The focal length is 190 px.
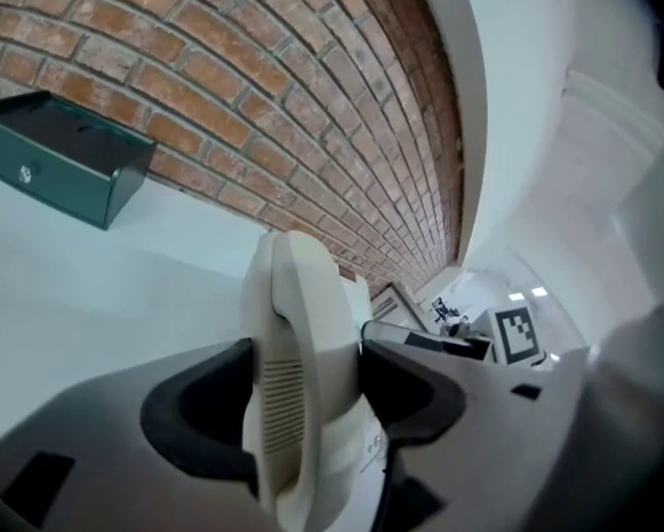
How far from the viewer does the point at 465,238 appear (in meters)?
1.419

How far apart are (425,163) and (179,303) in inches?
32.08

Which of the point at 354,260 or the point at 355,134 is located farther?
the point at 354,260

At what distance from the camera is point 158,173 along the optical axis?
237 millimetres

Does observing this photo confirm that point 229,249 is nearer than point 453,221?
Yes

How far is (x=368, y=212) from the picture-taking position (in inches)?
26.10

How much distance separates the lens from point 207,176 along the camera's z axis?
0.300 m

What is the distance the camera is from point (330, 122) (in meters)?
0.347

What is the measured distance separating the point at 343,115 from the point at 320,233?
1.182 ft

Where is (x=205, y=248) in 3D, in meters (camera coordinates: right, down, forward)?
(-0.211, -0.027, 0.268)

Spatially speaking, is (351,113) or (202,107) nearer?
(202,107)

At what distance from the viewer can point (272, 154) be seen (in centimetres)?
34.1

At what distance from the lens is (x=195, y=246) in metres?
0.252

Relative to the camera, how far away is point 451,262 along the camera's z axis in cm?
239.9

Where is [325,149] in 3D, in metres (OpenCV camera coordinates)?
(-0.009, -0.276, 0.394)

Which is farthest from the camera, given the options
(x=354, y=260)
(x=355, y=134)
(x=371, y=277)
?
(x=371, y=277)

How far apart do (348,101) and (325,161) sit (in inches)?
5.94

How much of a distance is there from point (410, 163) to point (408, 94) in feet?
0.785

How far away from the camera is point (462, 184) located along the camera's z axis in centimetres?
88.9

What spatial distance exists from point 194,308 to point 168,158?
0.285 metres

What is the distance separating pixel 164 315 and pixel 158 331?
0.021 m

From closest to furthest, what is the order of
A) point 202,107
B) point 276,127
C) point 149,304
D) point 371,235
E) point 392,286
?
1. point 149,304
2. point 202,107
3. point 276,127
4. point 371,235
5. point 392,286

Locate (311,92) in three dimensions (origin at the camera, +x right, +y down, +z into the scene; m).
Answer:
(-0.032, -0.340, 0.278)
